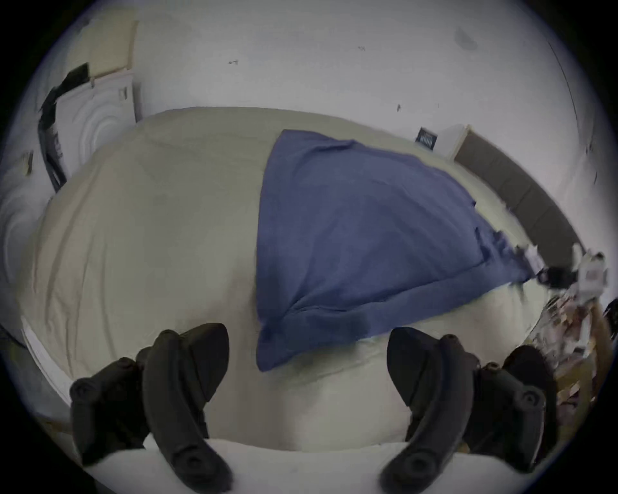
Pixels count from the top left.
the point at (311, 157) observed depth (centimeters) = 32.2
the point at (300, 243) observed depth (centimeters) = 19.5
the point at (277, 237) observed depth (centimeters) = 19.3
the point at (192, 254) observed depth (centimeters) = 15.9
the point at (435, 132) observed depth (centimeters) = 90.8
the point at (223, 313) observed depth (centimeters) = 13.6
